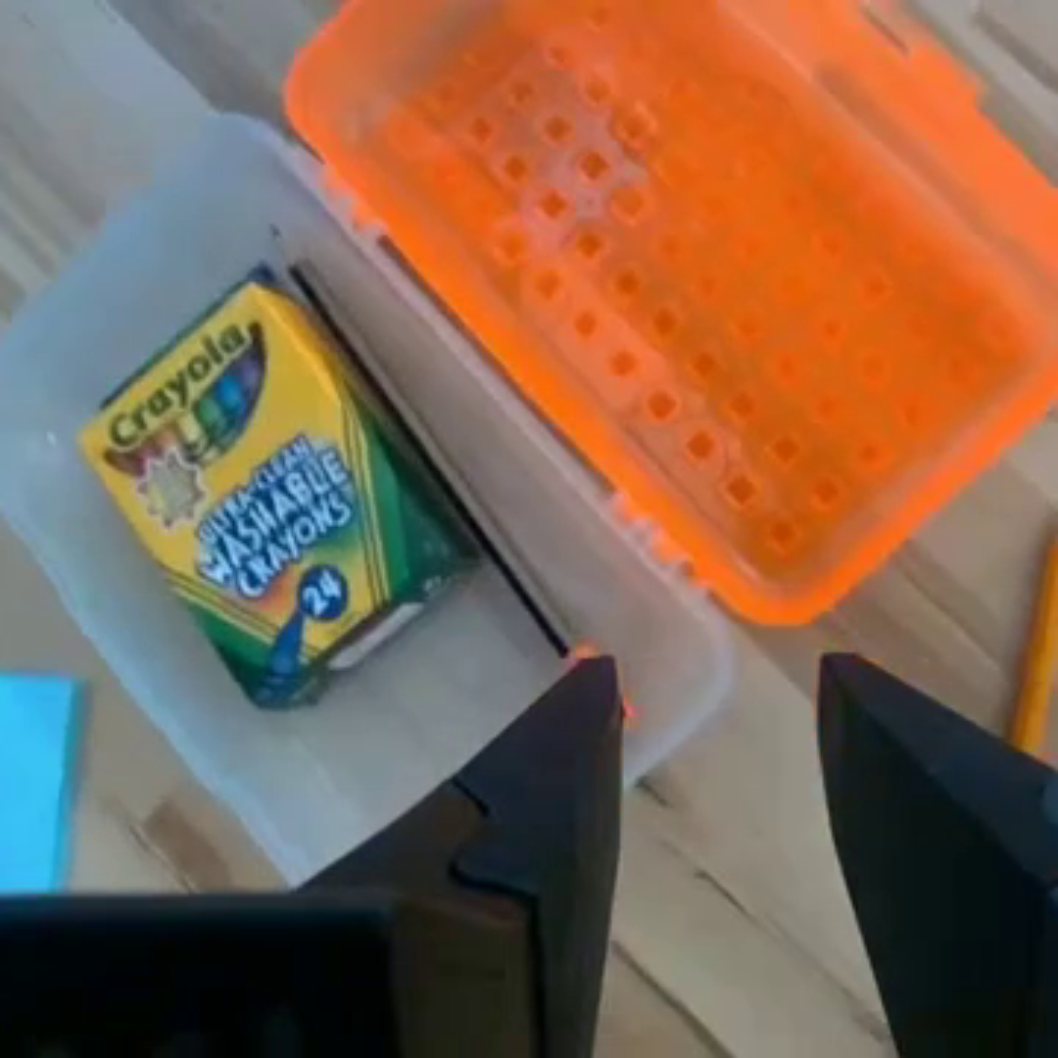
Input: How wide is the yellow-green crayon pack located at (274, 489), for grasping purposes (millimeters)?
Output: 102 mm
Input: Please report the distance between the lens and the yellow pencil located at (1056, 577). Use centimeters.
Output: 26.3 cm
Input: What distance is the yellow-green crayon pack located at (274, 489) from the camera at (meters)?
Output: 0.260 m
